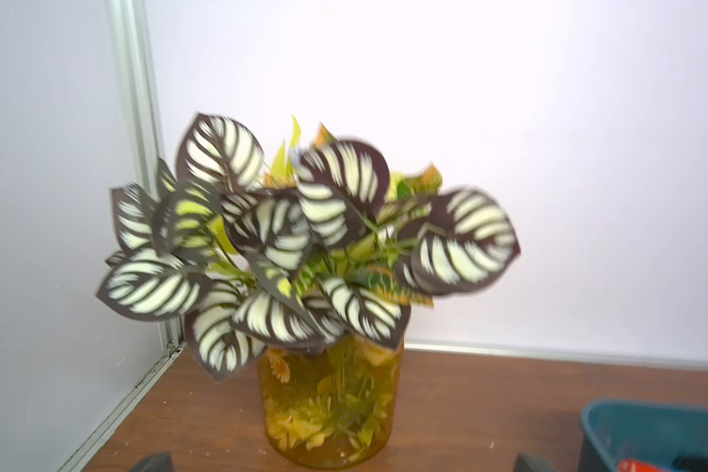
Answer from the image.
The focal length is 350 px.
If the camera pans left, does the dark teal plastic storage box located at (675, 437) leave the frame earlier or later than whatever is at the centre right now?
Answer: earlier
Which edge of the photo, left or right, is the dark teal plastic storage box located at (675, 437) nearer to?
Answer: right
